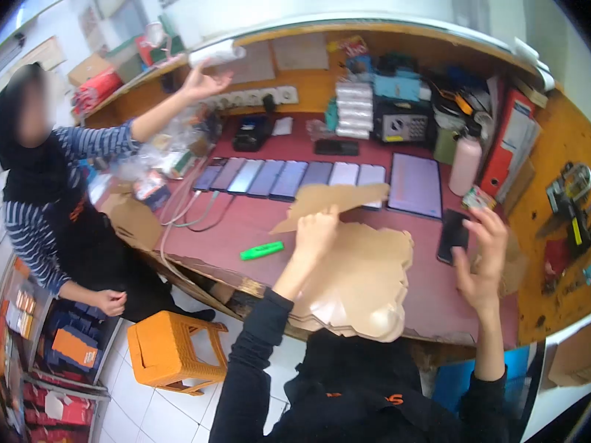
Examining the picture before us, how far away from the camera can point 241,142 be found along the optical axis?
0.783 m

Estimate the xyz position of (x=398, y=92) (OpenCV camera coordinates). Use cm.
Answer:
(32.5, -40.6, 57.7)

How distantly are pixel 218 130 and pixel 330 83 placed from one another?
0.543 m

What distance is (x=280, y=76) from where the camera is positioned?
0.816 metres

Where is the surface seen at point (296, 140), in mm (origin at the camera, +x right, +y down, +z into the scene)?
(6, -296, 799)

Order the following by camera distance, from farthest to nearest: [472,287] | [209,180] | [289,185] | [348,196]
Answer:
1. [209,180]
2. [289,185]
3. [348,196]
4. [472,287]

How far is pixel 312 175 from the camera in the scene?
66.2 centimetres

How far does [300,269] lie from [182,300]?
1.213 m

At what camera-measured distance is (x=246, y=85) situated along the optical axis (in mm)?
879

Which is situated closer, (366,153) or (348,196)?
(348,196)

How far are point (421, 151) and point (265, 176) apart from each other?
20.82 inches

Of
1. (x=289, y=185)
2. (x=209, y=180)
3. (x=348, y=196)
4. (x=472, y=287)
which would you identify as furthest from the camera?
(x=209, y=180)

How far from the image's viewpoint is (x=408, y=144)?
68.3 centimetres

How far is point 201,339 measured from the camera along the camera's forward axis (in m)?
1.092

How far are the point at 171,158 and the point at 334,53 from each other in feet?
2.393

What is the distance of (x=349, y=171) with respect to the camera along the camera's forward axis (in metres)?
0.642

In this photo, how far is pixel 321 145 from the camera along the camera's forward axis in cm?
75.3

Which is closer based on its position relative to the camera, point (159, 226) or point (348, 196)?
point (348, 196)

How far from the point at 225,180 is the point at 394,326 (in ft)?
2.112

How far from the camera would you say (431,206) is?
1.708 feet

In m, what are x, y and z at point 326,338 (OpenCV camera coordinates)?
(0.075, 0.279, 0.489)

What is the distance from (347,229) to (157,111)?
0.536 metres
